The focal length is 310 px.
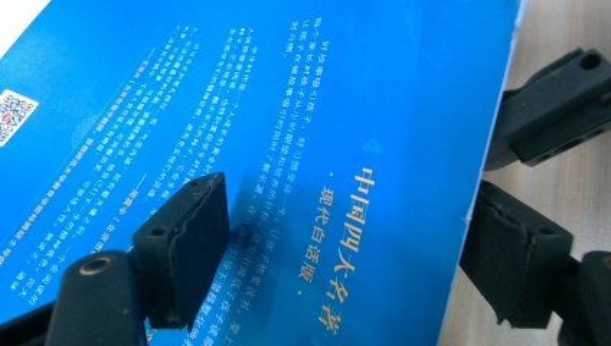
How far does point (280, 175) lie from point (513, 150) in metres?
0.066

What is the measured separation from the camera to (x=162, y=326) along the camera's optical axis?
0.209ft

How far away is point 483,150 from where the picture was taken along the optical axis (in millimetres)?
67

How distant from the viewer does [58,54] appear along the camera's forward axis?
0.548 feet

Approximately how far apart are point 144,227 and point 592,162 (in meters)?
0.156

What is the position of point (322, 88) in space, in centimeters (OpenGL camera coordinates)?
(0.5, 2.5, -9.4)

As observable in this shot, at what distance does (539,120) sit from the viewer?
6.7 centimetres

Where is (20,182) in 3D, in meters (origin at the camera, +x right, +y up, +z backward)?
(-0.126, -0.004, -0.138)

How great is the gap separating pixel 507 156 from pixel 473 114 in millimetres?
23

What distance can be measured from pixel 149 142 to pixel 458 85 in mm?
116

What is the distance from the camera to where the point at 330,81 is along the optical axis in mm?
94

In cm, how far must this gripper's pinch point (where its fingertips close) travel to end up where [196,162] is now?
5.2

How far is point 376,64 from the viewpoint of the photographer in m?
0.088

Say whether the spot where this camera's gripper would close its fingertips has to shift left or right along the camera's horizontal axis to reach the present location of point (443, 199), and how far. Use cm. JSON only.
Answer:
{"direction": "right", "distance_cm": 2.0}

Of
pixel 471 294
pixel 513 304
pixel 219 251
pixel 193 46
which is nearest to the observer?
pixel 513 304

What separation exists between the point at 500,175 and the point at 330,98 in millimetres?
82

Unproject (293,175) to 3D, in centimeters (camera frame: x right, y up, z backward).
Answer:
(-0.3, -0.1, -9.9)

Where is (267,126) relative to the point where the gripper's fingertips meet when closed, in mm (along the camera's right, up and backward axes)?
(-24, 23, 3)

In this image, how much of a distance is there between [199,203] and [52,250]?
3.49 inches

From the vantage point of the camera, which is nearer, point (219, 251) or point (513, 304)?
point (513, 304)

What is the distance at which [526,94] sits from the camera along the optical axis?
0.069m

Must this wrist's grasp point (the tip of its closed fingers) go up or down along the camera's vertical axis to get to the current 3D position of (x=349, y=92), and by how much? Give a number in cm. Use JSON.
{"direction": "up", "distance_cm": 2.9}

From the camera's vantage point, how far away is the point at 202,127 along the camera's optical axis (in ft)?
0.405

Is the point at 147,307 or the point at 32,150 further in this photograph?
the point at 32,150

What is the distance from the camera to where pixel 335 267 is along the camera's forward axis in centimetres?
8.6

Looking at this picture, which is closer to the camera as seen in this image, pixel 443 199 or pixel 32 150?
pixel 443 199

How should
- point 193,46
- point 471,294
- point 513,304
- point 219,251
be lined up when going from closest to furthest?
point 513,304 < point 219,251 < point 471,294 < point 193,46
